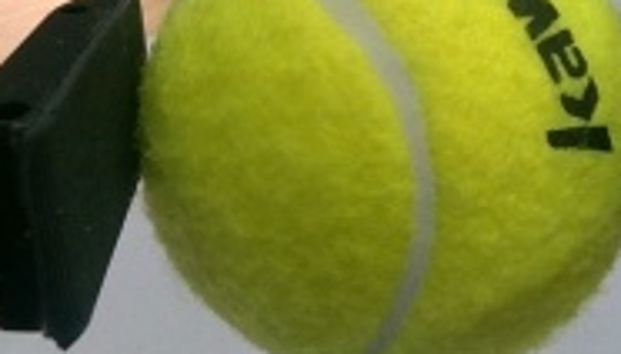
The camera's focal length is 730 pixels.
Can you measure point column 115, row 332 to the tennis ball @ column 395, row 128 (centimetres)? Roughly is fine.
25
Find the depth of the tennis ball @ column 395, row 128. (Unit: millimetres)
63
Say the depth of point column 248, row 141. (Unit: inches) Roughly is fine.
3
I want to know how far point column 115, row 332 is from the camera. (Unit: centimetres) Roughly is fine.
29
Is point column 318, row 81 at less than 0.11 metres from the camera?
Yes
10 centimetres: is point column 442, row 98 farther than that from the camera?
No
